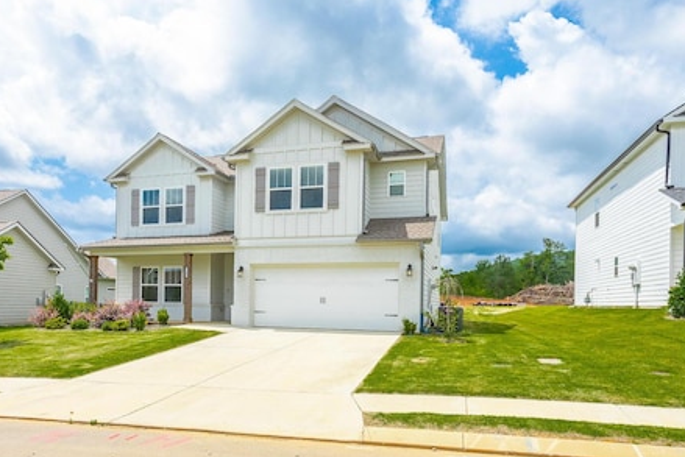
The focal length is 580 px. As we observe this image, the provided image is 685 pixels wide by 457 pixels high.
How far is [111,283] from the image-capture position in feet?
122

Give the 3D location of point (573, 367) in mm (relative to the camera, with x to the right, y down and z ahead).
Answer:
(4458, 2689, 11810)

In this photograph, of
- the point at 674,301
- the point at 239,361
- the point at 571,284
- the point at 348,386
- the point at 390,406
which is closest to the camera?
the point at 390,406

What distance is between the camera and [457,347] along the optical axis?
1483cm

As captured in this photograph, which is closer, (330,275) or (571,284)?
(330,275)

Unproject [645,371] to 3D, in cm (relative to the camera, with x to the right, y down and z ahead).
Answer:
(556, 264, 1134)

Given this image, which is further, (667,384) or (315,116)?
(315,116)

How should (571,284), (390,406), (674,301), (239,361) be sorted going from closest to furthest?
(390,406) → (239,361) → (674,301) → (571,284)

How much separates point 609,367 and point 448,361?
3029 mm

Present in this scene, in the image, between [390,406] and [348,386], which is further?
[348,386]

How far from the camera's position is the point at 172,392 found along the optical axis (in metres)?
9.97

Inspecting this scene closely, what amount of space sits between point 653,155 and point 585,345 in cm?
991

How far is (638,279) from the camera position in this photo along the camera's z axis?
22.7 m

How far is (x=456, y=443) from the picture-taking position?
23.3ft

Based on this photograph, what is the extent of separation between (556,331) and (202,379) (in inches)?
499

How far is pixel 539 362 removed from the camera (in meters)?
12.4

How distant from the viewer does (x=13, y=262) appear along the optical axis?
2477 cm

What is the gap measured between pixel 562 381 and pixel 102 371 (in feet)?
29.5

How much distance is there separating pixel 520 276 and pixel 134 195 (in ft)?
132

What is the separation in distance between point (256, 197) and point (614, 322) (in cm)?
1223

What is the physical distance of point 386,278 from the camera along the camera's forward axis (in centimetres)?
1876

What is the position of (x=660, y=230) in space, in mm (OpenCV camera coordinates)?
(10651, 28, 20516)

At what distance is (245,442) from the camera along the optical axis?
7210mm
